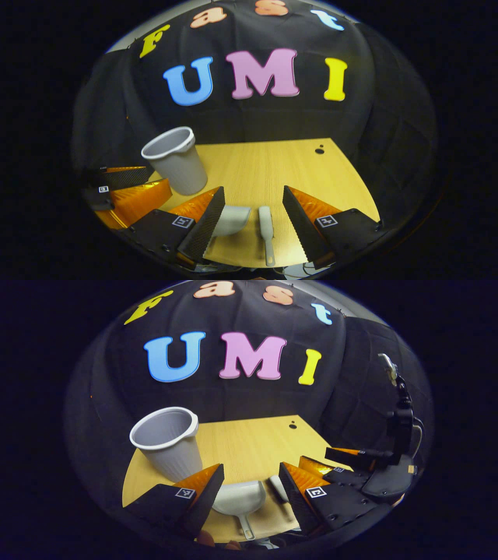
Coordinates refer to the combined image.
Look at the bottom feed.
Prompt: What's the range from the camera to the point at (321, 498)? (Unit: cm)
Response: 5.6 cm

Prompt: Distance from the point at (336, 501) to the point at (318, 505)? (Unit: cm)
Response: 1.4 cm

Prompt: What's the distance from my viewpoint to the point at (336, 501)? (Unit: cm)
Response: 4.8 cm

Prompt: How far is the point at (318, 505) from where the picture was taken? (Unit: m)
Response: 0.050 m

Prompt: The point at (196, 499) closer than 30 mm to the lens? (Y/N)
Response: N

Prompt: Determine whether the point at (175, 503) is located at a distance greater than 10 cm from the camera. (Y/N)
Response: N

